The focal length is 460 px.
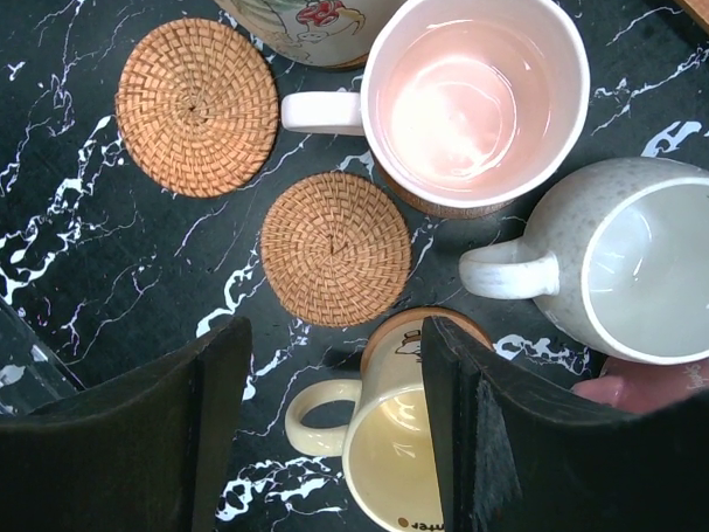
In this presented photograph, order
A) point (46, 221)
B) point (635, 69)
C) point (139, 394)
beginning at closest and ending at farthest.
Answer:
point (139, 394) < point (635, 69) < point (46, 221)

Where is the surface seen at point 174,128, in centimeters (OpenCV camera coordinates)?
(-11.4, -8.7, 29.2)

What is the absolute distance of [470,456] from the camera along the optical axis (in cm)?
9.1

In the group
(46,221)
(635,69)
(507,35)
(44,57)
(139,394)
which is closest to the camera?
(139,394)

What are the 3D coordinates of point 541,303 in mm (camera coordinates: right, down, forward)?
(94, 19, 228)

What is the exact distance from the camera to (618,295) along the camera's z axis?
0.846ft

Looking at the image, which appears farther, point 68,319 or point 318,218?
point 68,319

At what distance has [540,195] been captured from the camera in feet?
0.896

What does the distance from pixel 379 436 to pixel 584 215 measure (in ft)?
0.531

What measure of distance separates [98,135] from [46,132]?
0.039 metres

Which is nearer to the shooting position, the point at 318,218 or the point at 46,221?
the point at 318,218

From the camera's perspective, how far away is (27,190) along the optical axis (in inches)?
12.65

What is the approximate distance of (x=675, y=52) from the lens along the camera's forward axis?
0.249 m

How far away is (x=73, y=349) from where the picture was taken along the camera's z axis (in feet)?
1.117

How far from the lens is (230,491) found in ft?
1.129

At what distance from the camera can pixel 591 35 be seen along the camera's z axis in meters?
0.254

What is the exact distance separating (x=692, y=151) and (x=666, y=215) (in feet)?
0.187

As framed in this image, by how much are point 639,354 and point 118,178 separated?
1.045 feet

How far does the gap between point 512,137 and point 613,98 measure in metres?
0.068

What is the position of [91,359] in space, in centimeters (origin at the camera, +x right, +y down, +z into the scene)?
(-19.5, 6.9, 34.0)

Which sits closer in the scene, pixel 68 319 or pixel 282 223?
pixel 282 223

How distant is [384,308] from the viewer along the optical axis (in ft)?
0.968

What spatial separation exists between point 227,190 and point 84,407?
0.779 ft
